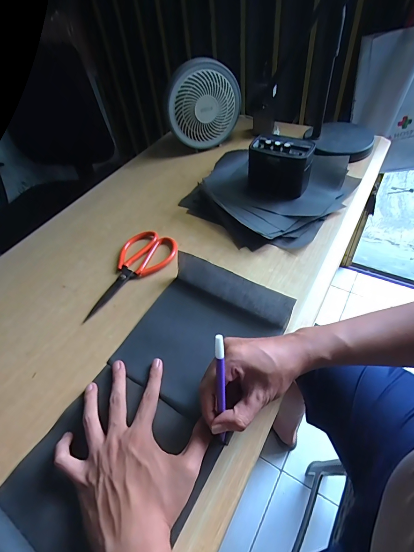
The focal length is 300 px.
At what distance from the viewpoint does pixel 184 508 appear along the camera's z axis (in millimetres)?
303

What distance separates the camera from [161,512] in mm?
282

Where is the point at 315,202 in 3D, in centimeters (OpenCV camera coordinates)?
(21.9, -14.9, 60.3)

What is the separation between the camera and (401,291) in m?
1.360

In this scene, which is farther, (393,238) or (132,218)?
(393,238)

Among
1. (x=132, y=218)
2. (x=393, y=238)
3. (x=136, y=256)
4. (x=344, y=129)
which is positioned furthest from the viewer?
(x=393, y=238)

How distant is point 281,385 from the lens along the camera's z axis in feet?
1.112

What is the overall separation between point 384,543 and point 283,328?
0.252m

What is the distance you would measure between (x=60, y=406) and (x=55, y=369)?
0.056 m

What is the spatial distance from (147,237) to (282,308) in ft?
1.005

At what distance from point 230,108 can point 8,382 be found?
74.4 cm

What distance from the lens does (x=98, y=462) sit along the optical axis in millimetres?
323

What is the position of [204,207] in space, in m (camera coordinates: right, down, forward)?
(-0.004, -0.143, 0.626)

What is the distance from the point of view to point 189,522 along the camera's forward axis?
30.2 cm

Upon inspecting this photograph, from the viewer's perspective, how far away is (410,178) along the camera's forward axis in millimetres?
2073

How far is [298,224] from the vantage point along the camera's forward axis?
0.566 meters

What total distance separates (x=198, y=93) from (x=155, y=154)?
217 millimetres

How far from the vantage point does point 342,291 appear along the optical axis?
139.0cm

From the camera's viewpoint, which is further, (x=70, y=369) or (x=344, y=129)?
(x=344, y=129)

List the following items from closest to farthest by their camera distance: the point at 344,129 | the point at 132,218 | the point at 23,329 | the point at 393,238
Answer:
1. the point at 23,329
2. the point at 132,218
3. the point at 344,129
4. the point at 393,238

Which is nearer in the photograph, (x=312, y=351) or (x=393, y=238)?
(x=312, y=351)

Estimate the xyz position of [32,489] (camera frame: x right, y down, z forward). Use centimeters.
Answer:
(-19.6, 23.9, 33.4)

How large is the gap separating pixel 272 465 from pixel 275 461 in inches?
0.61
